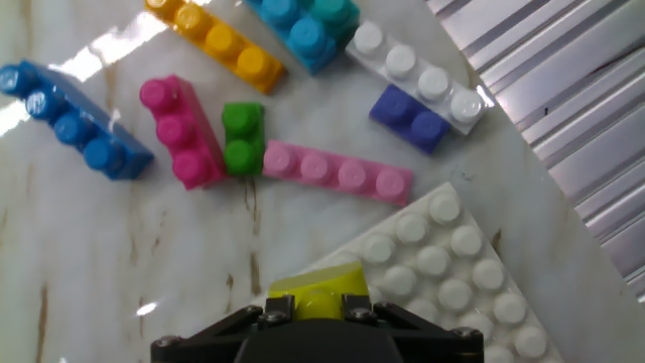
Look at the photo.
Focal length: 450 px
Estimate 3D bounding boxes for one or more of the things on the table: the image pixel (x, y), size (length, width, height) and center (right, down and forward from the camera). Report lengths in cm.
- light pink toy brick: [182, 124], [9.1, 3.4, 5.7], [-11.0, -4.0, 38.4] cm
- blue toy brick: [401, 113], [6.0, 3.1, 4.0], [7.2, -5.1, 38.1] cm
- white studded baseplate: [398, 63], [12.1, 3.1, 4.0], [7.7, -8.6, 38.0] cm
- light pink toy brick: [282, 160], [12.0, 3.1, 4.0], [1.3, -0.8, 38.6] cm
- green toy brick: [243, 123], [5.9, 3.0, 3.9], [-6.4, -3.6, 39.0] cm

